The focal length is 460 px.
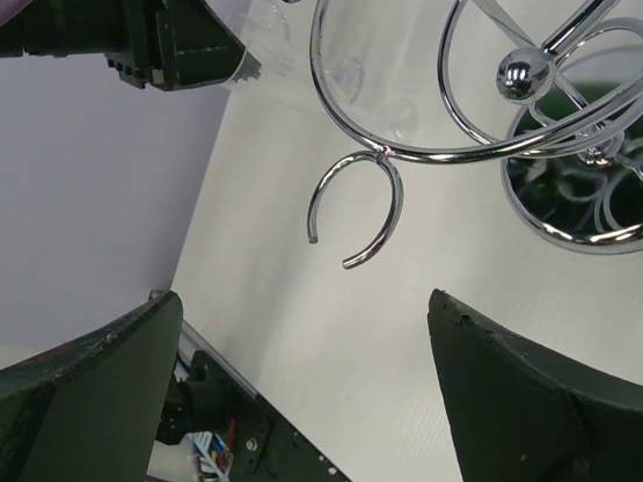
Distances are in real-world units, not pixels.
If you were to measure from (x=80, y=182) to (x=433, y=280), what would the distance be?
56.9 cm

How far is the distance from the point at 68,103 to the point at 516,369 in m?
0.738

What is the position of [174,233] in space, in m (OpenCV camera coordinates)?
(-0.266, -0.014, 0.817)

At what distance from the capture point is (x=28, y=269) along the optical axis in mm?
684

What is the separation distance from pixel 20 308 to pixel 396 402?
604 mm

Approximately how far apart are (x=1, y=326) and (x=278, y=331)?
0.457 m

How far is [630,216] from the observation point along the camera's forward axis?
0.296 metres

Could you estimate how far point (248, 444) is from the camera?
541 millimetres

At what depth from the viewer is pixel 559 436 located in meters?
0.072

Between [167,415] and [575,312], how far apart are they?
1.386ft

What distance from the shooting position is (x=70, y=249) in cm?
71.4

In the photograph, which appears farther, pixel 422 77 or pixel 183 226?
pixel 183 226

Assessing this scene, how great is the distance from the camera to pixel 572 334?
323mm

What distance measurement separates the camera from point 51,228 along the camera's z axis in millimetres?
689

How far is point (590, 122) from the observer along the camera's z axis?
134mm

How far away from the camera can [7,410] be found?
2.45 inches

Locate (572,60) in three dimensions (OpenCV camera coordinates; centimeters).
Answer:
(19.8, -14.2, 35.6)

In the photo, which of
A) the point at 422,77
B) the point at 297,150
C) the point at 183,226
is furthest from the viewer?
the point at 183,226

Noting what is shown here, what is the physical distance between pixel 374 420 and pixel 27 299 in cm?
57.8

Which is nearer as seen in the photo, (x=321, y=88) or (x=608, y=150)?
(x=321, y=88)

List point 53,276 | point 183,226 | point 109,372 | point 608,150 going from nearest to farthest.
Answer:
point 109,372 < point 608,150 < point 53,276 < point 183,226

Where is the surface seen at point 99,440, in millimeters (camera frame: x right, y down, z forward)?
(-45, 40, 90)
